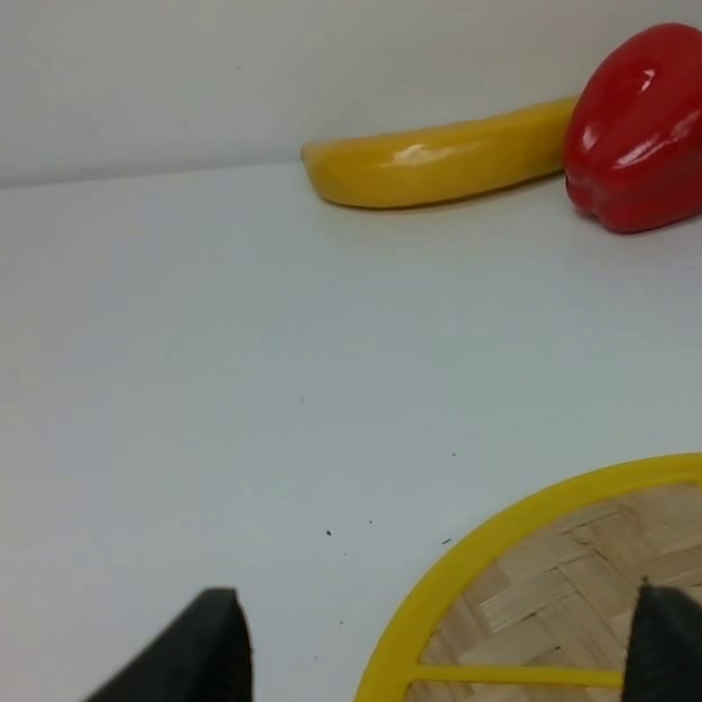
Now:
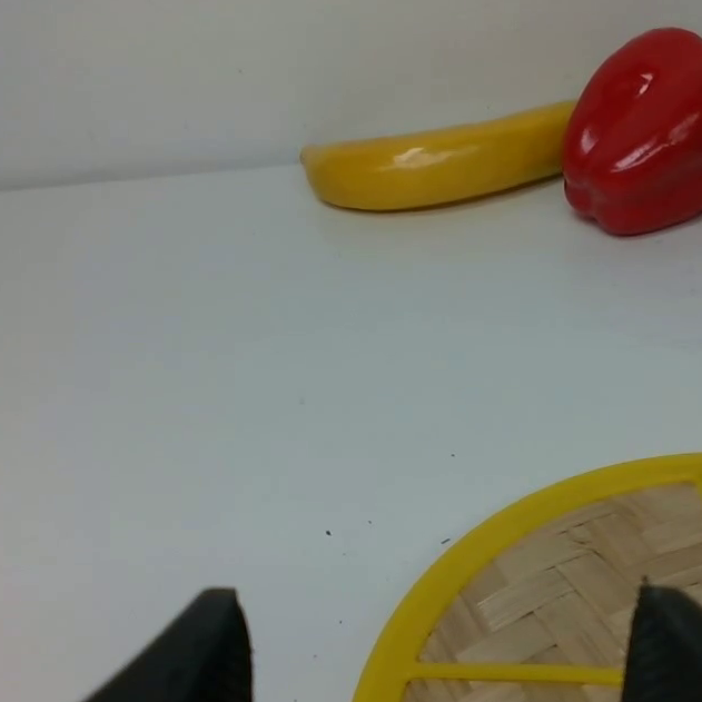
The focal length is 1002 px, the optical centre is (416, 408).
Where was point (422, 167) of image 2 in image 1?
[423, 164]
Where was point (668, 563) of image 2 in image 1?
[671, 564]
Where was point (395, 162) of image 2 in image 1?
[396, 159]
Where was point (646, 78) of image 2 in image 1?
[649, 74]
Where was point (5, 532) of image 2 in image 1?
[3, 532]
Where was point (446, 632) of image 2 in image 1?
[448, 633]
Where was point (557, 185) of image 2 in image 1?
[559, 182]
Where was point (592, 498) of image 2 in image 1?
[594, 498]
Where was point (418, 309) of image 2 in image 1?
[419, 307]
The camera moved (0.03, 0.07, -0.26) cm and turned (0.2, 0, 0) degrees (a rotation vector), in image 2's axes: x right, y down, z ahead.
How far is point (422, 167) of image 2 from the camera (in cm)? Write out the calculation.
In image 1: (423, 164)
Lens distortion: small
Without the rotation = (423, 164) rotated by (-0.2, 0, 0) degrees = (423, 168)
Parallax in x = 423 - 422 = 1 px, too small to triangulate
Depth ≈ 46.3 cm
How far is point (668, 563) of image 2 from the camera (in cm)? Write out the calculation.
In image 1: (671, 564)
Lens distortion: small
Without the rotation = (671, 564) rotated by (-0.2, 0, 0) degrees = (671, 568)
Parallax in y = 568 - 563 = 5 px, too small to triangulate
Depth ≈ 28.4 cm
